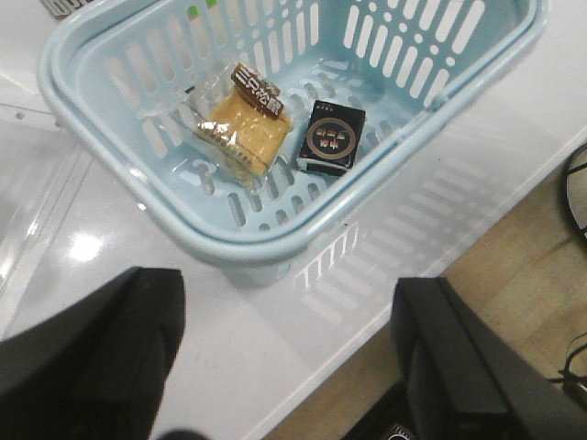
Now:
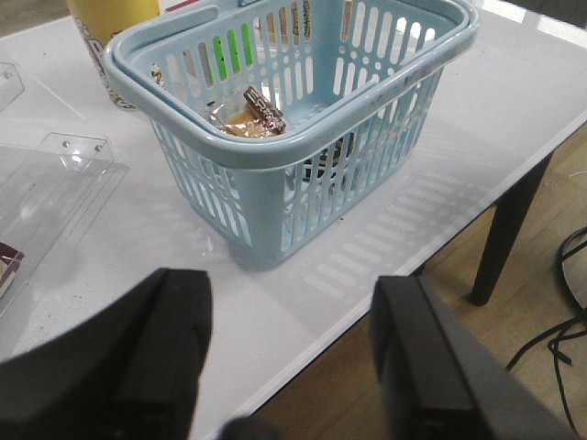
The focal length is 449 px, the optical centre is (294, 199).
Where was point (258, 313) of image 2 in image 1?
[251, 343]
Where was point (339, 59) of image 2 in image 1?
[354, 7]
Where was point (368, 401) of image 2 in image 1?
hidden
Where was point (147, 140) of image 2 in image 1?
hidden
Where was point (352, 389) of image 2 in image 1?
hidden
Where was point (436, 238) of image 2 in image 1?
[449, 250]
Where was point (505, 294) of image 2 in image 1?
hidden
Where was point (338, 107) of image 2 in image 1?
[352, 179]
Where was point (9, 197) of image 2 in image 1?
out of view
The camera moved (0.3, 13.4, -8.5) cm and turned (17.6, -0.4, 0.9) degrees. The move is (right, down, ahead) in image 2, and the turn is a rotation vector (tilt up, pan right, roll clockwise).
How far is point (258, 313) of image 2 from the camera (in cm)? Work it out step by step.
Match in image 1: (251, 343)
Lens distortion: small
With the camera's turn undone = (251, 343) rotated by (-17.6, 0.4, -0.9) degrees = (251, 518)
Shift in y = 518 - 313 = 205 px
Pixels from centre = 518 - 199 = 319 px
Depth = (focal length * move down - pixels from centre * move ahead) / shift = (449 * 13.4 - 319 * (-8.5)) / 205 = (6016.6 - (-2711.5)) / 205 = 8728.1 / 205 = 42.6 cm
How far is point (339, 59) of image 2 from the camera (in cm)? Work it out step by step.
Match in image 1: (354, 7)
Lens distortion: small
With the camera's turn undone = (354, 7) rotated by (-17.6, 0.4, -0.9) degrees = (351, 154)
Shift in y = 154 - 59 = 95 px
Pixels from centre = 154 - 199 = -45 px
Depth = (focal length * move down - pixels from centre * move ahead) / shift = (449 * 13.4 - (-45) * (-8.5)) / 95 = (6016.6 - 382.5) / 95 = 5634.1 / 95 = 59.3 cm
